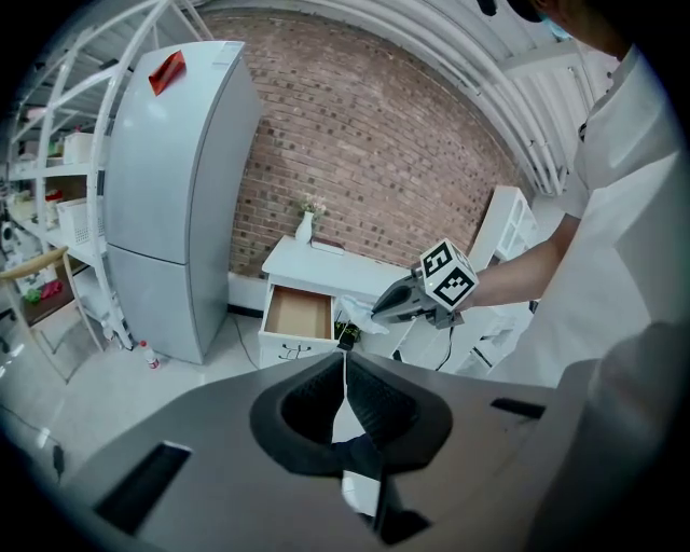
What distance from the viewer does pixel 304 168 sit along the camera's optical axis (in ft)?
3.690

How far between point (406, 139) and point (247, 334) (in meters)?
2.311

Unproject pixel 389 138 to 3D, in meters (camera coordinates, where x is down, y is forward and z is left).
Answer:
(-1.200, 1.172, -0.362)

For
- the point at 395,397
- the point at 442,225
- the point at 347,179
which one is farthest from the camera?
the point at 442,225

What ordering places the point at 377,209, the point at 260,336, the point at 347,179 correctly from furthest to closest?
the point at 377,209, the point at 347,179, the point at 260,336

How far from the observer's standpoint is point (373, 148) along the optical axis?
1182mm

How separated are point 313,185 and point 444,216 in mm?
1455

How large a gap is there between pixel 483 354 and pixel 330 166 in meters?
2.537

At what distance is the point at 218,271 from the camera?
3.305 ft

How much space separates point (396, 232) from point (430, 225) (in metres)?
0.449

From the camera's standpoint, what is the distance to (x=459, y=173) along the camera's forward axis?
1.466m

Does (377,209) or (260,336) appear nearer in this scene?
(260,336)

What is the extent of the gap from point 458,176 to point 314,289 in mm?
1978

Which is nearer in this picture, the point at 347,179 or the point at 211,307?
the point at 211,307

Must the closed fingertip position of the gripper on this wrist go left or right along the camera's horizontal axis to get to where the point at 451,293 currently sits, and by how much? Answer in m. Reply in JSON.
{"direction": "right", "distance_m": 0.154}

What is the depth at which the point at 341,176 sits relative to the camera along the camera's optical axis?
1.224 meters

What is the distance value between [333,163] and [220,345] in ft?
5.697

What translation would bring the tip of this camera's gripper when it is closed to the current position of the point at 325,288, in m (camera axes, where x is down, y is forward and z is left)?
(0.019, 0.688, 0.126)

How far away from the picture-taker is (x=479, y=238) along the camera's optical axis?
1785 millimetres

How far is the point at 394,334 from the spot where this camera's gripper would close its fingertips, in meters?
1.342

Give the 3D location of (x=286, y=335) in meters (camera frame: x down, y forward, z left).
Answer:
(0.279, 0.677, 0.281)

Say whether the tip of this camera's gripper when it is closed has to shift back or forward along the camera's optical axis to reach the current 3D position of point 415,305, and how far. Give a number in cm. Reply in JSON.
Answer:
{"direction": "forward", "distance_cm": 16.5}

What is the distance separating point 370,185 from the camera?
4.331 ft

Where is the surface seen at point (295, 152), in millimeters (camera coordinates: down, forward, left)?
(-938, 1053, 408)

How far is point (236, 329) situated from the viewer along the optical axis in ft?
4.123

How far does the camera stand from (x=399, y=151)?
4.072ft

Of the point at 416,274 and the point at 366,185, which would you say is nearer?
the point at 416,274
